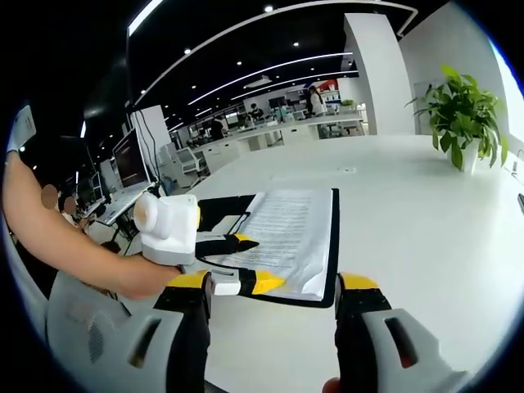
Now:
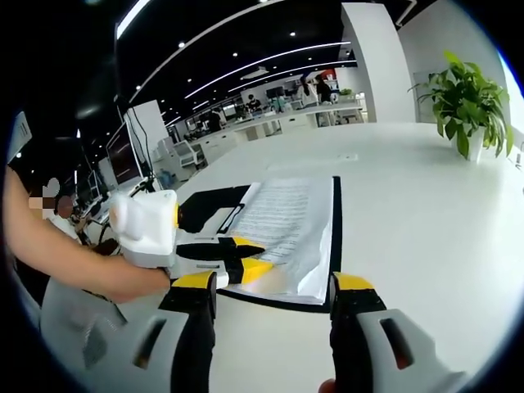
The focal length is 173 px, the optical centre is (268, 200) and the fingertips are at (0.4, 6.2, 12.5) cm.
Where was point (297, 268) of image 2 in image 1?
[301, 271]
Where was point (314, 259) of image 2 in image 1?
[316, 263]
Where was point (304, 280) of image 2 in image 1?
[307, 282]
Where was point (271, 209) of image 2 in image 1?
[275, 217]
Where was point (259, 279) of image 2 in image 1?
[267, 280]
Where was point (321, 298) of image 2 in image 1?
[320, 295]
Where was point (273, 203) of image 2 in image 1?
[277, 212]
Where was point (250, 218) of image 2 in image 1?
[256, 225]
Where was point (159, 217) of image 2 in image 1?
[185, 218]
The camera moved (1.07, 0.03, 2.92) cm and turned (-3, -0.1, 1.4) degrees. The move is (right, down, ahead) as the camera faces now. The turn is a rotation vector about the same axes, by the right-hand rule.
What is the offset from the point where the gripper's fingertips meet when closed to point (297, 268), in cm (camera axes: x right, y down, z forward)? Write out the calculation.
In image 1: (301, 271)
Lens distortion: small
Without the rotation = (301, 271) rotated by (3, 0.1, -1.4) degrees = (302, 260)
Disparity in y = 260 − 268 = -8 px, too small to triangulate
Depth by eye ≈ 20.3 cm
Right of the camera ≈ 3.6 cm
Down from the camera ≈ 8.5 cm
From the fingertips = (right, down, depth) − fingertips = (3.6, 8.5, 20.3) − (0.4, 6.2, 12.5) = (3.2, 2.3, 7.8) cm
Between the fingers? no
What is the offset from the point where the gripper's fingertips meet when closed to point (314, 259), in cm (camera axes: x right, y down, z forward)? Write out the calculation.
In image 1: (316, 263)
Lens distortion: small
Without the rotation = (316, 263) rotated by (3, 0.1, -1.4) degrees = (317, 252)
Disparity in y = 252 − 259 = -7 px, too small to triangulate
Depth by eye ≈ 20.7 cm
Right of the camera ≈ 5.9 cm
Down from the camera ≈ 7.5 cm
From the fingertips = (right, down, depth) − fingertips = (5.9, 7.5, 20.7) − (0.4, 6.2, 12.5) = (5.5, 1.3, 8.2) cm
Between the fingers? no
